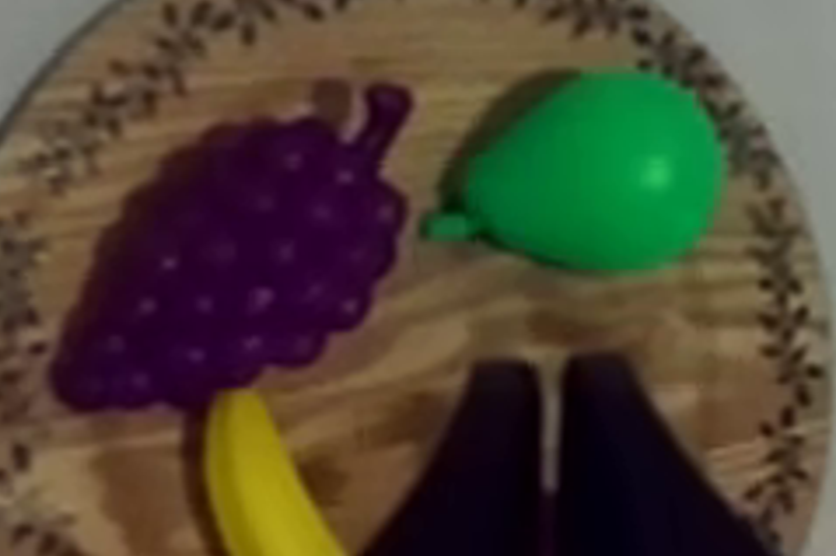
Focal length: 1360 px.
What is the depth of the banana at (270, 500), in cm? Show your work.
Physical size ≈ 2.9 cm
Edges: (218, 528), (302, 483)
Size in pixels = √((302 - 218)² + (528 - 483)²) = 95 px
Distance from the camera = focal length · physical size / size in pixels = 1360 · 2.9 / 95 = 41.5 cm
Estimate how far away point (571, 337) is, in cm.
47.9
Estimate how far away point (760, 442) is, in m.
0.50
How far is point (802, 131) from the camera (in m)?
0.54
